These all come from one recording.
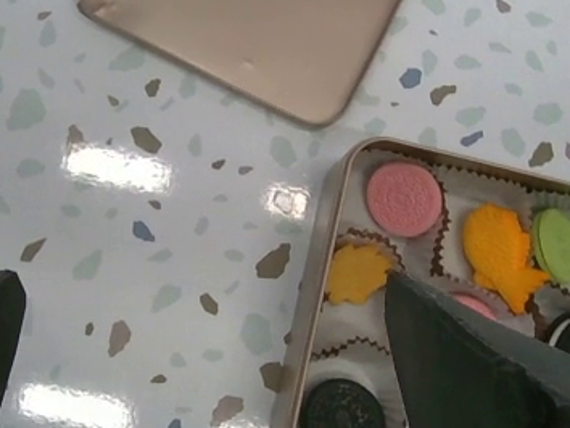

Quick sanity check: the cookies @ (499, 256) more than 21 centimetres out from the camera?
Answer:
yes
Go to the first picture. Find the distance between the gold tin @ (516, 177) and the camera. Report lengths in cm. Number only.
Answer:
36.1
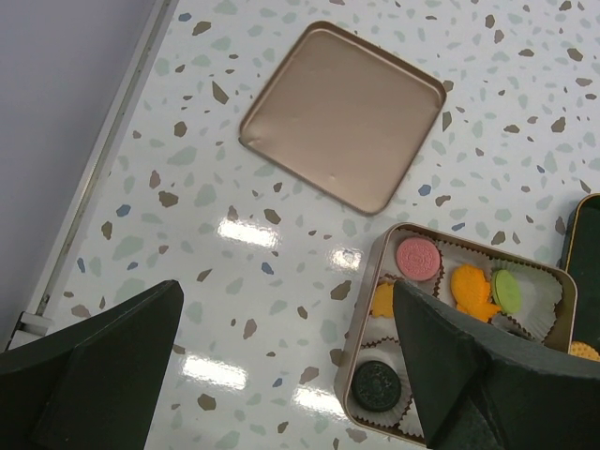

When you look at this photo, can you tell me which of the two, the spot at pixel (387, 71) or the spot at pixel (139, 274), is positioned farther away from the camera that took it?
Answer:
spot at pixel (387, 71)
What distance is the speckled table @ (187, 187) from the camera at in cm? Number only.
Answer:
39.5
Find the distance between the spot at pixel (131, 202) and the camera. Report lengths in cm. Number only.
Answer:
38.9
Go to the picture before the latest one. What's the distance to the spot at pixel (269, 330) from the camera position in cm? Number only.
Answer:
37.2
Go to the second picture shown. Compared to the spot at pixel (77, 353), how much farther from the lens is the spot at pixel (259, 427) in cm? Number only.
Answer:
27.0
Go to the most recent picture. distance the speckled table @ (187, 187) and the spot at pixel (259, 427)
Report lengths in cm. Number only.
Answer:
25.5
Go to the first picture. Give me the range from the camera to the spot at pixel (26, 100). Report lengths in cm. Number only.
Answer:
36.7
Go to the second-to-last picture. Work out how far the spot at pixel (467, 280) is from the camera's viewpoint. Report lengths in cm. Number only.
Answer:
35.7
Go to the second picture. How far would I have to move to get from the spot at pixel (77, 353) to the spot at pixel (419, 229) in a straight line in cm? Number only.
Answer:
31.6
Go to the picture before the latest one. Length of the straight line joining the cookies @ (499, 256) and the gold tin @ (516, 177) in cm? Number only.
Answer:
4.6
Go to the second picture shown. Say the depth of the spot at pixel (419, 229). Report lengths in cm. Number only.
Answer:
35.0
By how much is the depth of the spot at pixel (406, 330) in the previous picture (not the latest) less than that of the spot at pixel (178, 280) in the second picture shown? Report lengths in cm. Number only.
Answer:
24.1
